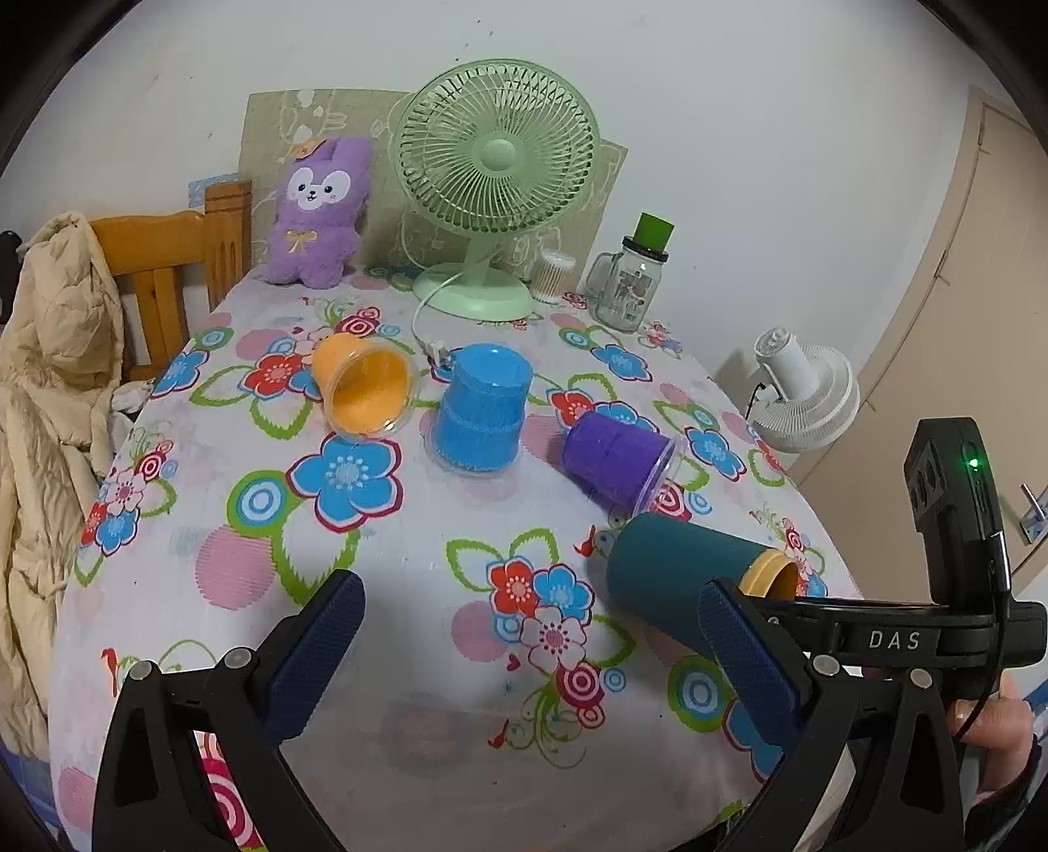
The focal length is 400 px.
1. If someone who confuses left with right were asked to point at the object on the right here, which would they point at, the purple cup or the purple plush toy?
The purple plush toy.
2. Imagine a barrier running down the left edge of the frame. Which would be nearer to it sideways, the purple plush toy or the purple cup?
The purple plush toy.
3. If a horizontal line swept up the image from its bottom edge, which would it touch first, the purple cup or the green desk fan?
The purple cup.
4. Turn the image a quarter turn counterclockwise. Which of the green desk fan or the purple cup would then be further right?
The purple cup.
